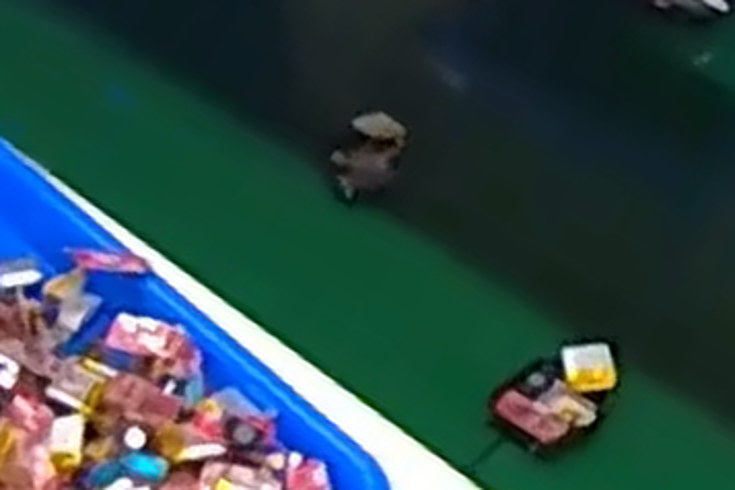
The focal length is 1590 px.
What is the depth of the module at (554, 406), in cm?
65.1
